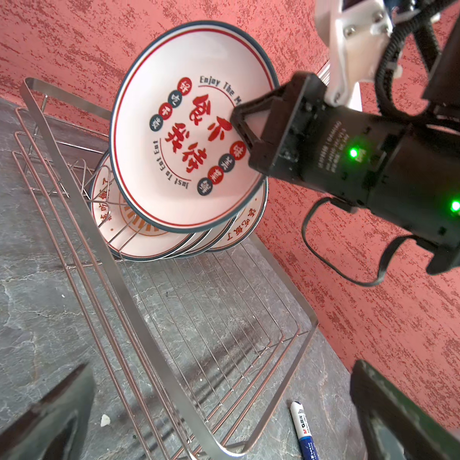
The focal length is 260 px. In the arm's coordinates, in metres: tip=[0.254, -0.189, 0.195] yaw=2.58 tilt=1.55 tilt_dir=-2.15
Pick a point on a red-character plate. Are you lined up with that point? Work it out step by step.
Red-character plate: pixel (188, 181)
Spot straight below the gripper: below the image
Offset right in the image ≈ -0.025 m
Offset up in the image ≈ 0.214 m
Image right, in the arm's axes = (cos(yaw), sin(yaw)) = (cos(2.58), sin(2.58)) = (-0.846, 0.533)
Image up, in the arm's axes = (-sin(yaw), cos(yaw)) = (-0.533, -0.846)
Move = offset right × image right + offset up × image up = -0.025 × (-0.846, 0.533) + 0.214 × (-0.533, -0.846) = (-0.093, -0.194) m
New position = tip + move = (0.254, -0.189) + (-0.093, -0.194) = (0.161, -0.383) m
Length of the move = √((-0.093)² + (-0.194)²) = 0.215 m
Lined up (within 0.02 m)? 0.215 ≥ 0.02, so no
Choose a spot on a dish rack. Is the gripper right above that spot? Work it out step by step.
Dish rack: pixel (203, 345)
Spot straight below the gripper: below the image
Offset right in the image ≈ 0.126 m
Offset up in the image ≈ 0.192 m
Image right, in the arm's axes = (cos(yaw), sin(yaw)) = (cos(2.58), sin(2.58)) = (-0.846, 0.533)
Image up, in the arm's axes = (-sin(yaw), cos(yaw)) = (-0.533, -0.846)
Move = offset right × image right + offset up × image up = 0.126 × (-0.846, 0.533) + 0.192 × (-0.533, -0.846) = (-0.209, -0.095) m
New position = tip + move = (0.254, -0.189) + (-0.209, -0.095) = (0.045, -0.284) m
Length of the move = √((-0.209)² + (-0.095)²) = 0.230 m
Lined up (within 0.02 m)? 0.230 ≥ 0.02, so no
